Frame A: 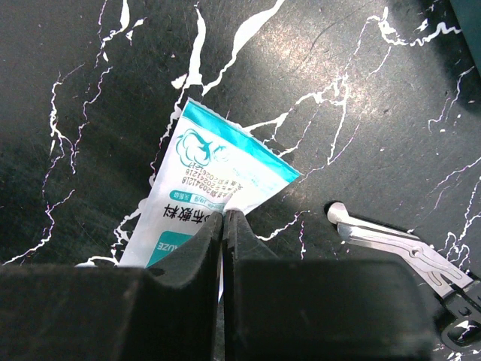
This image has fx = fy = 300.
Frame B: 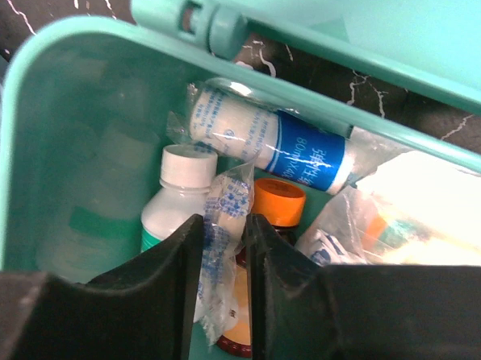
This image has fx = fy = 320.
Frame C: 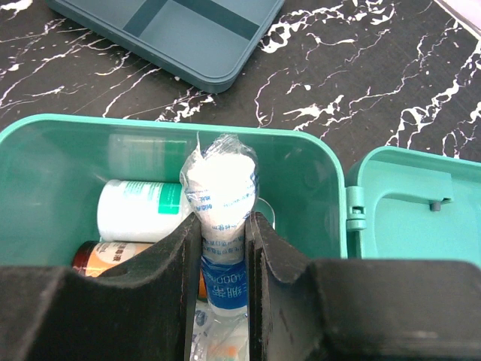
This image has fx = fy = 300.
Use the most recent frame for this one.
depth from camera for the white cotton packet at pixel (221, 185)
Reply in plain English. It's about 12.4 cm away.
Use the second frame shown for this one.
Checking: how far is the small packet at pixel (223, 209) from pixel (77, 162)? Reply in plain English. About 6.7 cm, straight-line.
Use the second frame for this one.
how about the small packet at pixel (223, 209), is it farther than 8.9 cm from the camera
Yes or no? yes
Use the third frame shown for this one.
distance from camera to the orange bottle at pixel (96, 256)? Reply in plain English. Estimated at 19.3 cm.
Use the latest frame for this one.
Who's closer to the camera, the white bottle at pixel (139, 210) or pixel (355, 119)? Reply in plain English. That's the white bottle at pixel (139, 210).
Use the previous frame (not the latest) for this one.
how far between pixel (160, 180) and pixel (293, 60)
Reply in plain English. I get 9.6 cm.
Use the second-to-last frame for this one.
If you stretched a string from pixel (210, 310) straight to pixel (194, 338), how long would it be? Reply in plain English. They're about 3.9 cm apart.
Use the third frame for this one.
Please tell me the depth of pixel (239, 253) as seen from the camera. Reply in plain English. Around 13.6 cm.
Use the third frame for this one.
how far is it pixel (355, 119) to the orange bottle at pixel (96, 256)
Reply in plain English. It's about 25.0 cm.
